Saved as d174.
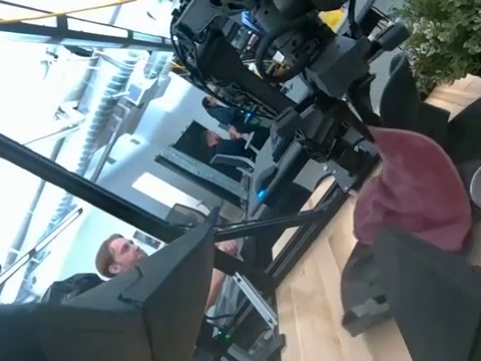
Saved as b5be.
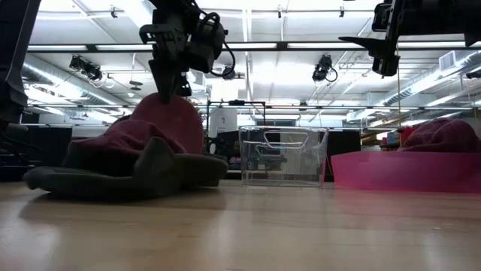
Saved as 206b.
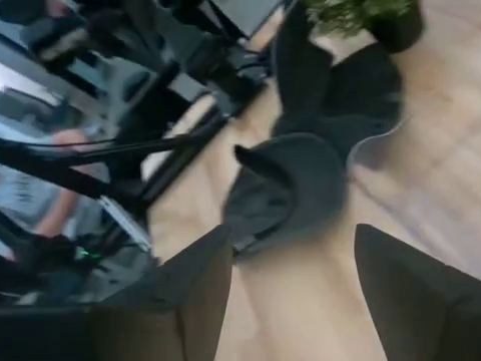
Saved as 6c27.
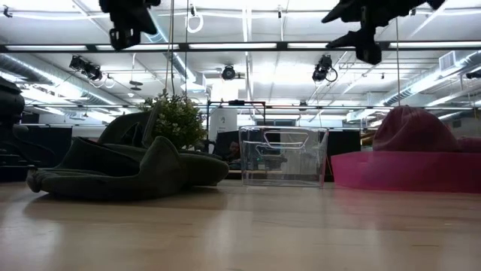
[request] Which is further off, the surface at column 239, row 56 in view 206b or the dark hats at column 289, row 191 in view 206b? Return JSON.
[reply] {"value": "surface at column 239, row 56 in view 206b"}
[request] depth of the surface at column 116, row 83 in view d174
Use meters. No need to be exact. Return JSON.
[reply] {"value_m": 4.4}
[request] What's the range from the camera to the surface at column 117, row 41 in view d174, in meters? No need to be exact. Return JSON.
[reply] {"value_m": 3.2}
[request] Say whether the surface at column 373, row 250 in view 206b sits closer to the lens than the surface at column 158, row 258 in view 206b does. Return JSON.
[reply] {"value": true}
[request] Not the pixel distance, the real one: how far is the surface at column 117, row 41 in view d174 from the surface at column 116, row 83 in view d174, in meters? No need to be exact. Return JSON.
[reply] {"value_m": 1.3}
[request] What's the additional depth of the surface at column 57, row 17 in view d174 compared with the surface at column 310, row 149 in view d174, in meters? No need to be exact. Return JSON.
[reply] {"value_m": 1.6}
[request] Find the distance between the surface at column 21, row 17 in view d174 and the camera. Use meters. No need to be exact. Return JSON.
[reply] {"value_m": 1.9}
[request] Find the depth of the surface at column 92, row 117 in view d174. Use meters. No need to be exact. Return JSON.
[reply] {"value_m": 4.4}
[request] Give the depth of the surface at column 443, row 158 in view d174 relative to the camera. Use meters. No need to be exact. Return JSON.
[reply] {"value_m": 0.3}
